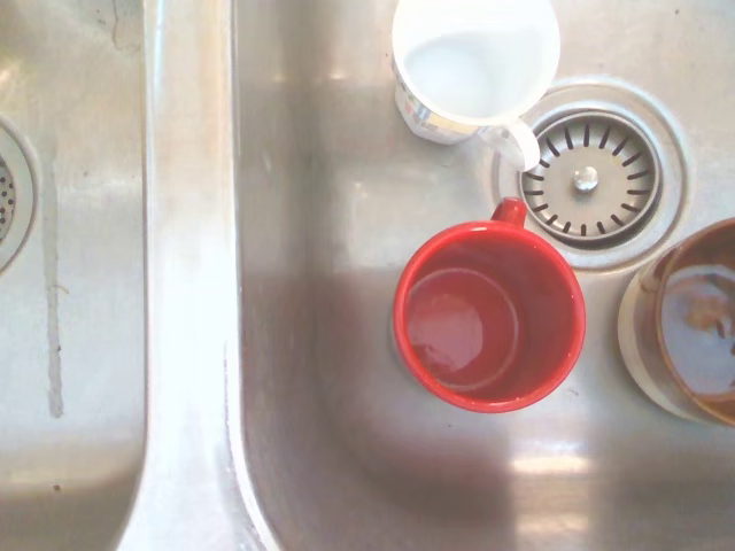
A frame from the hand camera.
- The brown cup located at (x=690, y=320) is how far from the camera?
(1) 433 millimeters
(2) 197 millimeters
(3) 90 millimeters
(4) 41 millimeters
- 1
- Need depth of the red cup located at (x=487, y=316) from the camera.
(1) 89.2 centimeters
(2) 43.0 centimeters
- 2
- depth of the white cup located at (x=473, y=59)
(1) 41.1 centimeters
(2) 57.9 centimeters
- 1
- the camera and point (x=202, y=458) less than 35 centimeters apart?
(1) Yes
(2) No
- 1
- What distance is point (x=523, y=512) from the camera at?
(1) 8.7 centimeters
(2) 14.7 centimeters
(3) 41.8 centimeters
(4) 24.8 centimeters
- 3
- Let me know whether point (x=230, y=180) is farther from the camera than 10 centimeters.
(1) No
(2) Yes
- 2
